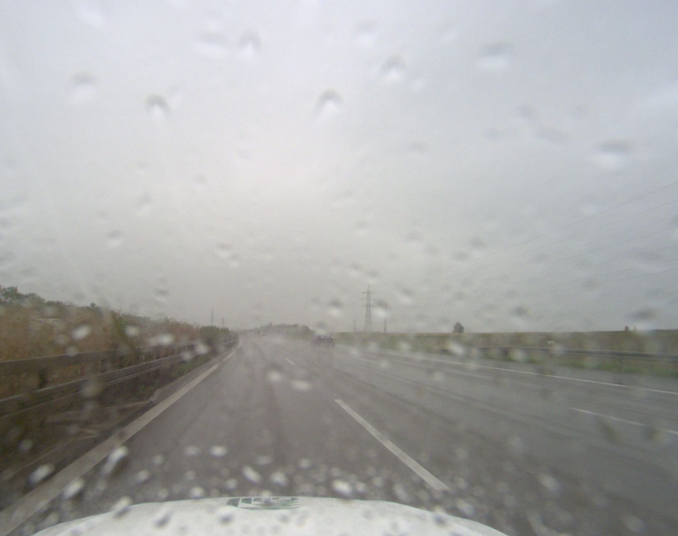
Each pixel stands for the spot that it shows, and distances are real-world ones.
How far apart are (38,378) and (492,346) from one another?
26622 mm

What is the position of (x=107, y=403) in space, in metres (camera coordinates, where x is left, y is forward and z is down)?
(4.97, 8.44, 2.83)

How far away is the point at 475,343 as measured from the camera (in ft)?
101

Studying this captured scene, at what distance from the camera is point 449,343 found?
34.8 m

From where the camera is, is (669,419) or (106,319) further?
(106,319)

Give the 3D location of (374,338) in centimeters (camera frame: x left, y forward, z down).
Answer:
(-385, 5426, 863)

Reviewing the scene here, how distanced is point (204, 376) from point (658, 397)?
41.2 ft

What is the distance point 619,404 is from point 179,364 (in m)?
14.7

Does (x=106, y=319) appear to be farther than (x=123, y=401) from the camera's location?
Yes

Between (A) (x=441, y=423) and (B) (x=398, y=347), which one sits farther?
(B) (x=398, y=347)

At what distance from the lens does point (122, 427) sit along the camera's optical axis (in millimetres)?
6369

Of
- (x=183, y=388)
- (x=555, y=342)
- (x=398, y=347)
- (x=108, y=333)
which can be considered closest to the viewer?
(x=108, y=333)

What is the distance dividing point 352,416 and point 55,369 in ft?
17.2

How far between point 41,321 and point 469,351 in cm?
2813

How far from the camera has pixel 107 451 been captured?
507cm

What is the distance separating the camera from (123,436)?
5.85 m

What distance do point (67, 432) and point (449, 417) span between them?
6.39m

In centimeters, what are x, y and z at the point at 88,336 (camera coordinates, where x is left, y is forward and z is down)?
(554, 876, 145)

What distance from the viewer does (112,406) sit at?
831 cm

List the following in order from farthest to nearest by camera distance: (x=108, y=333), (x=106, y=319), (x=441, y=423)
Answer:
(x=106, y=319) > (x=108, y=333) > (x=441, y=423)

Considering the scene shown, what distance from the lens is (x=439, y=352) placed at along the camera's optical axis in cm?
3490

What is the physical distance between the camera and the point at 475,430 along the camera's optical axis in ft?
22.8

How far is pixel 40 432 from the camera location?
5.20m
